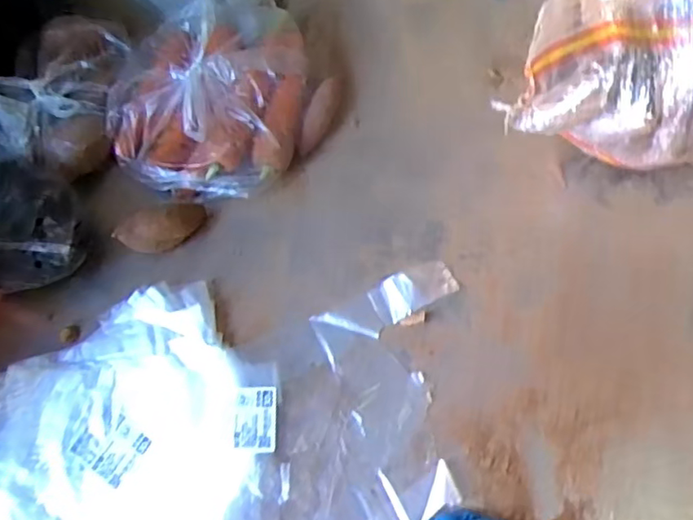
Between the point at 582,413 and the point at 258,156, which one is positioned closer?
the point at 582,413

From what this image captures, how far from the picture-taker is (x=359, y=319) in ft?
1.918

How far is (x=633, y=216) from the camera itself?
1.984ft

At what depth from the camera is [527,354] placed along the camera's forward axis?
56.2cm

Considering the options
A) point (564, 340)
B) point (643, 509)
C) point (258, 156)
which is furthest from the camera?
point (258, 156)

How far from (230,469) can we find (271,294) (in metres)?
0.169

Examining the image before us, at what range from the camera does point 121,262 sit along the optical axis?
2.219ft

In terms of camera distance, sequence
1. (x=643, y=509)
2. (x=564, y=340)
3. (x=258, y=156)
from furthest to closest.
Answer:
(x=258, y=156)
(x=564, y=340)
(x=643, y=509)

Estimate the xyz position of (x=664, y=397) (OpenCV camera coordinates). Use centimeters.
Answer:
(28.8, 12.5, 54.0)

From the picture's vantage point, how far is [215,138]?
23.89 inches

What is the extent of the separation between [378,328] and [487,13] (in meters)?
0.408

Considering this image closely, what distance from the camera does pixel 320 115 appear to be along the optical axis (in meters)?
0.667

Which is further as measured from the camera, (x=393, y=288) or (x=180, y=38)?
(x=180, y=38)

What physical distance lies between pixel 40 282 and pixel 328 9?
46.3cm

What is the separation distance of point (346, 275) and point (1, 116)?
384 millimetres

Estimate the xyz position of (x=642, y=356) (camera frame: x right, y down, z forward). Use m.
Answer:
(0.275, 0.090, 0.554)

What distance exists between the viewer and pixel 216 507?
1.690 feet

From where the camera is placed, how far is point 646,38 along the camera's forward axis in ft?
1.650

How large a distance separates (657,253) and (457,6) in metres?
0.371

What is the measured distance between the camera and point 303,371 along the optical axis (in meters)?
0.564

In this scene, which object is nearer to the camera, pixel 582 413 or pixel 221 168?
pixel 582 413

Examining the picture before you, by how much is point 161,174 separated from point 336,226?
0.191 meters

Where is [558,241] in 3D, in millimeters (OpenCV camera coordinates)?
(215, -19, 604)
